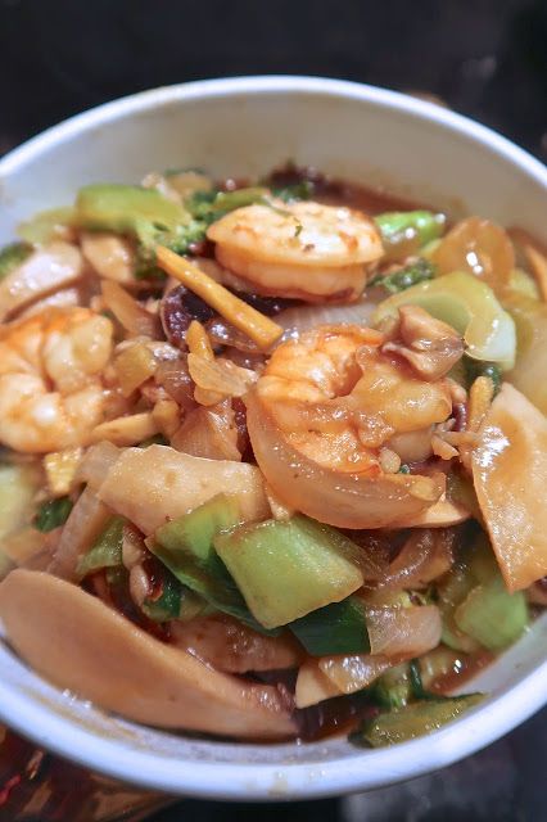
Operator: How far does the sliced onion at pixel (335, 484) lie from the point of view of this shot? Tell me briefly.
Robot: Approximately 26.5 centimetres.
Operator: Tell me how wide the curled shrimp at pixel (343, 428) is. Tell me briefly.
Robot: About 5.0 centimetres across.
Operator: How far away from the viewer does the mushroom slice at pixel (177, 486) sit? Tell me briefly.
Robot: The camera is 27.4 centimetres from the mushroom slice at pixel (177, 486).
